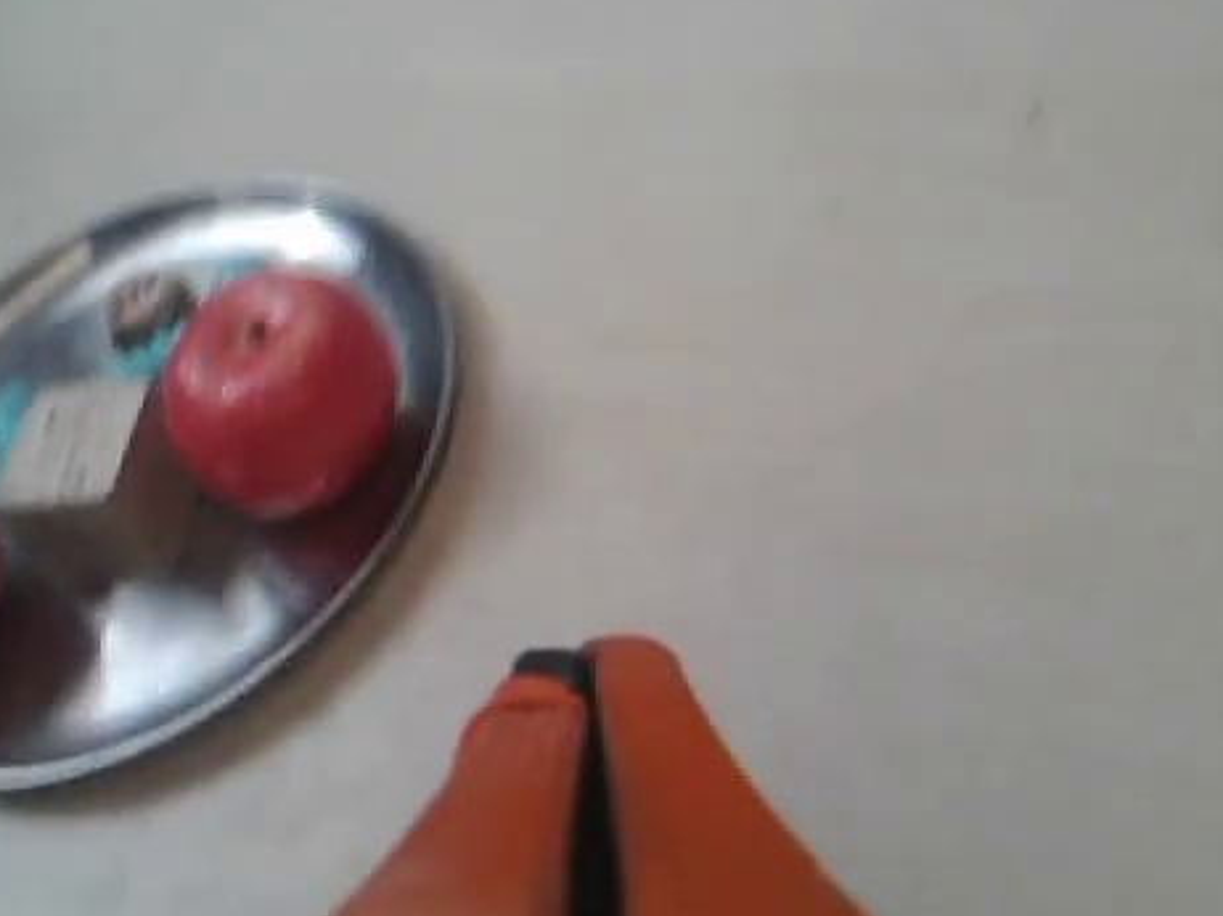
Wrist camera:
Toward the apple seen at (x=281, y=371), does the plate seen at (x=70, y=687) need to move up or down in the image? up
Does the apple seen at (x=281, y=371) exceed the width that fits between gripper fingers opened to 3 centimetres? yes
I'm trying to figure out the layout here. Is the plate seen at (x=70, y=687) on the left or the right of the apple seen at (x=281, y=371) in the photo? left
